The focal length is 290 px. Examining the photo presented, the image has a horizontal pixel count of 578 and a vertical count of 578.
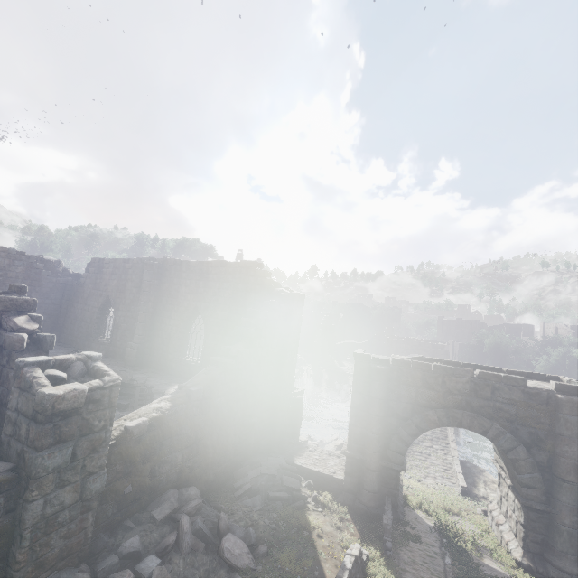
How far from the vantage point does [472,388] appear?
32.6 ft

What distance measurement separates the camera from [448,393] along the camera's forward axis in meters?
10.2

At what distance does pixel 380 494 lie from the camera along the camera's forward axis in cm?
1049

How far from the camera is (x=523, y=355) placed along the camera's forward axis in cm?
3891

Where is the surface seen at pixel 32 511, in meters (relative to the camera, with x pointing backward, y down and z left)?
(-5.05, 3.89, 4.47)

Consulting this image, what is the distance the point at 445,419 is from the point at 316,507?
5467 millimetres

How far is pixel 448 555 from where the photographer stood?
28.2 feet

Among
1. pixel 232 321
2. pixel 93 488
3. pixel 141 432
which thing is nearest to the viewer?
pixel 93 488

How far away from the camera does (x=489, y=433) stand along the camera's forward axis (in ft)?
31.3

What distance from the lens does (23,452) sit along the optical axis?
522 cm

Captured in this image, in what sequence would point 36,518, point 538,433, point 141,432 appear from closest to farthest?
point 36,518
point 141,432
point 538,433

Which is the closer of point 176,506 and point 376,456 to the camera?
point 176,506

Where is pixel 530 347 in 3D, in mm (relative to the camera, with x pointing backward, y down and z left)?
(-41875, 8440, -35005)

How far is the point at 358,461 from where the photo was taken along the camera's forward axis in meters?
11.0

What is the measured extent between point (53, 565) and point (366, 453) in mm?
9028

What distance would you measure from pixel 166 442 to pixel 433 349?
37.4 metres

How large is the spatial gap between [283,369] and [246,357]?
9.85 feet

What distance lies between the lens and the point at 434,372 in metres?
10.4

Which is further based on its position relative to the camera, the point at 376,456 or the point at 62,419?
the point at 376,456

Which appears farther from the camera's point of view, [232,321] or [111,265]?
[111,265]

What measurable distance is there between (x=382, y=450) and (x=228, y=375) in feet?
20.6

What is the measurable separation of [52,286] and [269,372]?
19.8 meters

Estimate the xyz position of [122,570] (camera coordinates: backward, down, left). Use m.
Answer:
(-5.96, 5.80, 3.44)
